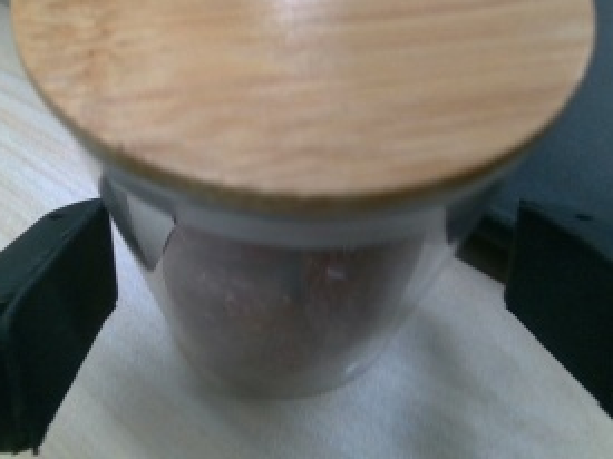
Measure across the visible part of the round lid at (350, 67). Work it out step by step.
Actual size ≈ 5.8 cm
Edge pixels: (27, 67), (585, 67)
Size in pixels = 585 − 27 = 558 px
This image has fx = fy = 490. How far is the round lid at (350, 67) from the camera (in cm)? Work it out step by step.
Distance from the camera = focal length × actual size / size in pixels = 490 × 5.8 / 558 = 5.1 cm
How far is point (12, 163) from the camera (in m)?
0.150
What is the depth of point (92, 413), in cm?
11.0
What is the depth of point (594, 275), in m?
0.070
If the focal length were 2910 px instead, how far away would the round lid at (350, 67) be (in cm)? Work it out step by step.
Distance from the camera = focal length × actual size / size in pixels = 2910 × 5.8 / 558 = 30.2 cm
